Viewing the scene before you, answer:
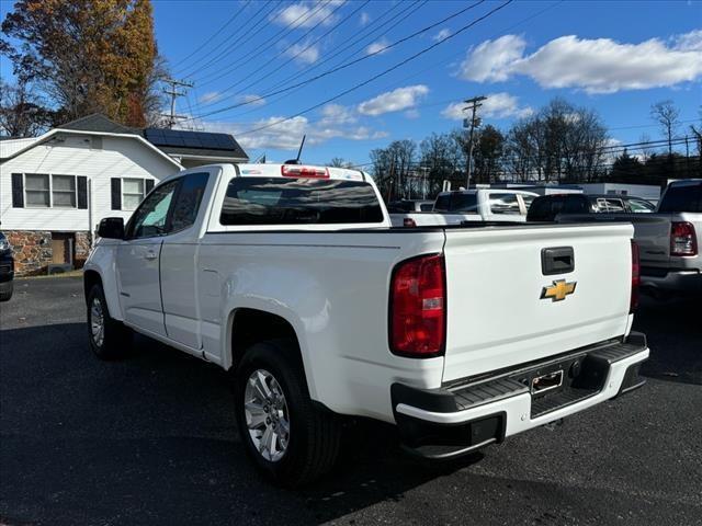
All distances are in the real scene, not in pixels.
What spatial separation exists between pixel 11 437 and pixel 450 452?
3.43m

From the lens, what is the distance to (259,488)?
3.31 metres

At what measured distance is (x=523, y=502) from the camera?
312 centimetres

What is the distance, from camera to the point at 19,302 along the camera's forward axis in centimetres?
1077

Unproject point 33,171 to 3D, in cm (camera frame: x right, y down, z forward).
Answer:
(-1266, -365, 2234)

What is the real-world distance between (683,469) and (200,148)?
89.2ft

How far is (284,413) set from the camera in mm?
3193

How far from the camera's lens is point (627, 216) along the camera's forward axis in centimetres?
697

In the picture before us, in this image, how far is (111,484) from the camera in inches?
134

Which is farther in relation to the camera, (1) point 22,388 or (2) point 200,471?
(1) point 22,388

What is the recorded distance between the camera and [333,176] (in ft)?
15.6

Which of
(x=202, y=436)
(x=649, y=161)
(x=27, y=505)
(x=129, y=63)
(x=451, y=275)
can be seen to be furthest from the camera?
(x=649, y=161)

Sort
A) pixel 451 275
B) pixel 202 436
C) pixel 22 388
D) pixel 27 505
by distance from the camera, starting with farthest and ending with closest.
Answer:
pixel 22 388
pixel 202 436
pixel 27 505
pixel 451 275

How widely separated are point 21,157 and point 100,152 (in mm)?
2901

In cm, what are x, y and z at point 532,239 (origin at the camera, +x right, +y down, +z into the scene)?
(90, -12, 278)

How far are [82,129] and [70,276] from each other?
7.51 metres

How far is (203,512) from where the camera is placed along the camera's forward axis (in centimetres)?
306

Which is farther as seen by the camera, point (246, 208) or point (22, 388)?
point (22, 388)

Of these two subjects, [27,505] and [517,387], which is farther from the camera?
[27,505]

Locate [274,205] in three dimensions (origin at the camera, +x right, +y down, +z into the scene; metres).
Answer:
(-0.61, -0.46, 4.46)

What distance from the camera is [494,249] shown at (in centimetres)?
262

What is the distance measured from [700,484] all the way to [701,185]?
579 cm

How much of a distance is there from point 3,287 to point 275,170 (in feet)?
27.3
